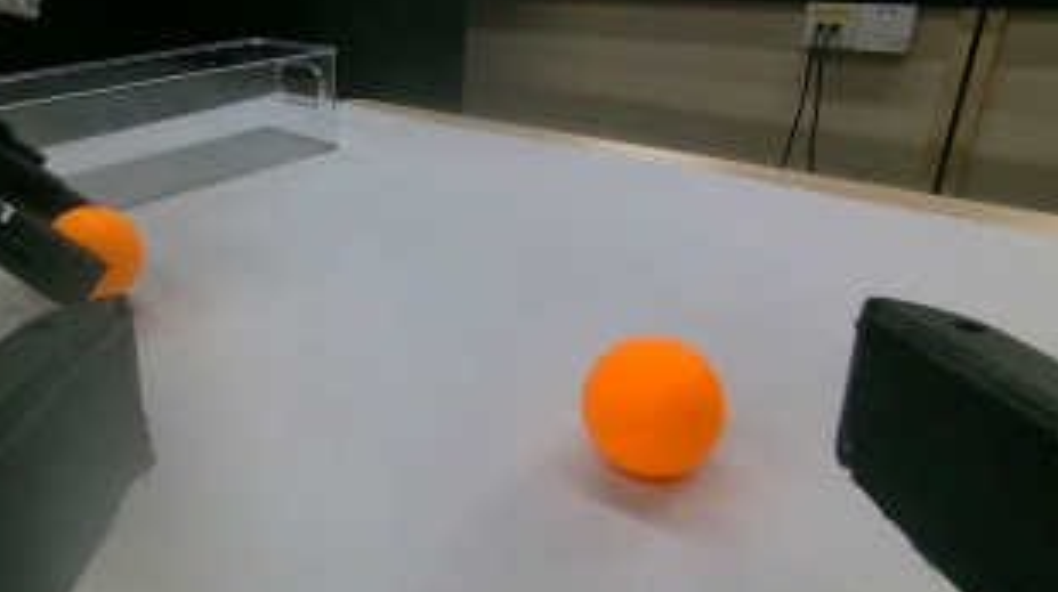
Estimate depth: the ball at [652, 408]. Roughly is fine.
20 centimeters.
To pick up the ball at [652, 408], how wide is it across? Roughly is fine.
4 centimeters.
